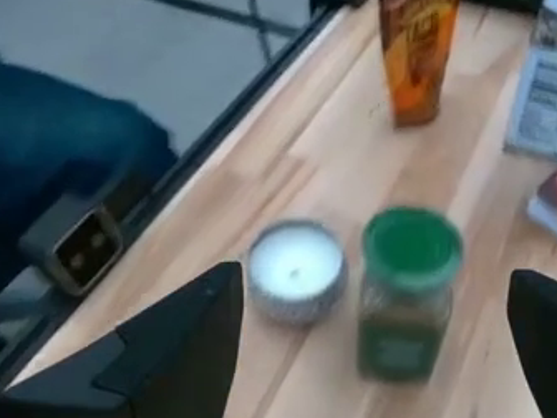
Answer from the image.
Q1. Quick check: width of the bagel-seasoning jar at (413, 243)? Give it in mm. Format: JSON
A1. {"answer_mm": 39}

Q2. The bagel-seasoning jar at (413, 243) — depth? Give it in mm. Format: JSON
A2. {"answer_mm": 234}

